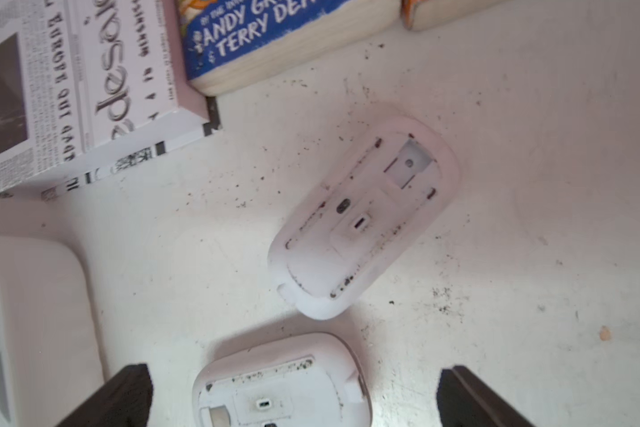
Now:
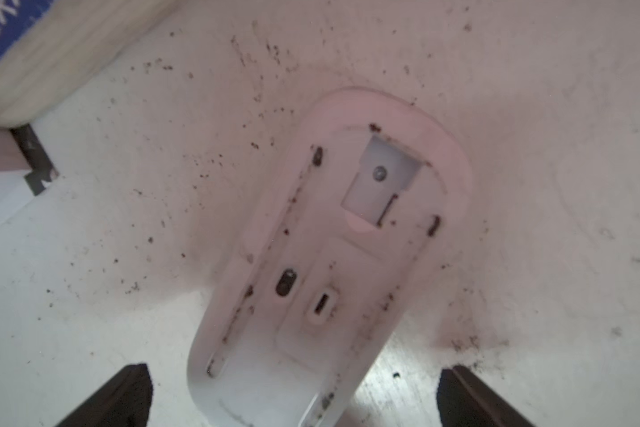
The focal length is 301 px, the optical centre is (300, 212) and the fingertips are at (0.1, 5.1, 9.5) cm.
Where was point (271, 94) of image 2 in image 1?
[358, 112]
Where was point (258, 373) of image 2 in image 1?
[314, 253]
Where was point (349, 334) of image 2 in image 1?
[371, 243]
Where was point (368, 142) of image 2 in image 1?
[406, 142]
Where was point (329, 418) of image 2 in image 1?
[347, 293]
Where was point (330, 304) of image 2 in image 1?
[364, 223]
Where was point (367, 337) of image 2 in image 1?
[380, 247]
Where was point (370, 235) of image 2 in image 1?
[396, 190]
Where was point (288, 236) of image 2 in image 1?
[352, 180]
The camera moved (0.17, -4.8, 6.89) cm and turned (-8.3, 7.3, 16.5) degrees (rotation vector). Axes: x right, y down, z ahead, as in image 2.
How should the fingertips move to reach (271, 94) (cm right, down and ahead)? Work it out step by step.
In image 1: (358, 112)
Lens distortion: small, but non-square pixels can throw off triangulation
Depth by eye ≈ 10.4 cm
Right of the camera ≈ -1.0 cm
Down from the camera ≈ -3.8 cm
Offset = (right, down, depth) - fingertips = (-1.0, -3.8, 10.4) - (0.1, 5.1, 9.5) = (-1.1, -8.9, 0.9) cm
Would closing now pinch that exact spot? no
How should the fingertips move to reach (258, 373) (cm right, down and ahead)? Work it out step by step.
In image 1: (314, 253)
Lens distortion: small
With the camera's turn undone = (314, 253) rotated by (8.3, -7.3, -16.5) degrees = (281, 210)
Parallax in y = 210 - 373 = -163 px
Pixels from centre = 210 - 212 = -2 px
Depth = (focal length · move down - pixels from centre · move ahead) / parallax = (301 · (-4.8) - (-2) · 6.89) / (-163) = (-1444.8 - (-13.78)) / (-163) = -1431.02 / (-163) = 8.8 cm
Right of the camera ≈ -1.2 cm
Down from the camera ≈ 4.4 cm
Offset = (right, down, depth) - fingertips = (-1.2, 4.4, 8.8) - (0.1, 5.1, 9.5) = (-1.3, -0.7, -0.7) cm
Would closing now pinch that exact spot? yes
